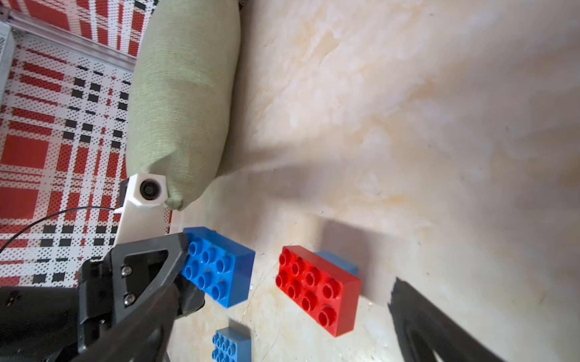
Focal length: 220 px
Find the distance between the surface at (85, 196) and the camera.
The camera is 23in from the surface at (85, 196).

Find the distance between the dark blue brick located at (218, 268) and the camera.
The camera is 6in from the dark blue brick located at (218, 268).

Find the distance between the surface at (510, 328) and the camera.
The camera is 5in from the surface at (510, 328).

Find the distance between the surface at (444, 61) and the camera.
The camera is 6in from the surface at (444, 61).

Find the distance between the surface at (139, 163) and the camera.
The camera is 11in from the surface at (139, 163).

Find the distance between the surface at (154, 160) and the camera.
The camera is 11in from the surface at (154, 160).

